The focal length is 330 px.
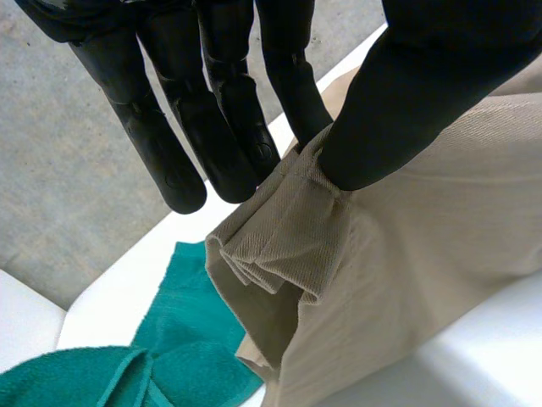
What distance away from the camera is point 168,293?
0.38 m

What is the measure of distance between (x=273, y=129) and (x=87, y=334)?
0.49 meters

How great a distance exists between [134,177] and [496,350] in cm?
64.4

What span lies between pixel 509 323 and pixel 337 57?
71.9cm

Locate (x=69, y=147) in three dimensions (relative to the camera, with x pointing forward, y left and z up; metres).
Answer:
(0.609, 0.374, 0.108)

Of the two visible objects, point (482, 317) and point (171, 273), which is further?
point (171, 273)

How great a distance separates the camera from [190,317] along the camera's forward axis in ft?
1.04

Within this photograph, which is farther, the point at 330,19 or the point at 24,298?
the point at 330,19

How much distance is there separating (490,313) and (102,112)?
657mm

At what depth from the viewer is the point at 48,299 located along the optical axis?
2.155 ft

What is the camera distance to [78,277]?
673mm

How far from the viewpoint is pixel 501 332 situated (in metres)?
0.18

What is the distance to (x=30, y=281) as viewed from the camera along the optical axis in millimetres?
640

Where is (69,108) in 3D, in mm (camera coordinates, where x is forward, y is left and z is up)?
(593, 365, 175)

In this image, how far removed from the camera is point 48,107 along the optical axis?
0.58 m

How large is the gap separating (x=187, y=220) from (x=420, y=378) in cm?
49.0

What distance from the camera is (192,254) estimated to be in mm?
407

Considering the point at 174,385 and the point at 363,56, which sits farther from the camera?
the point at 363,56

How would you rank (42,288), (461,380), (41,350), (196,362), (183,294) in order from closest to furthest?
(461,380)
(196,362)
(183,294)
(41,350)
(42,288)

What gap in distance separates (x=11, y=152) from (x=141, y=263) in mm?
299

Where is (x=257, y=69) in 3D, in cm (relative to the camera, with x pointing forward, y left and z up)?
(70.7, 3.2, 29.1)

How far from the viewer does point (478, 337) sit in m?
0.18

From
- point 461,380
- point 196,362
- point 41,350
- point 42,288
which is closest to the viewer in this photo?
point 461,380
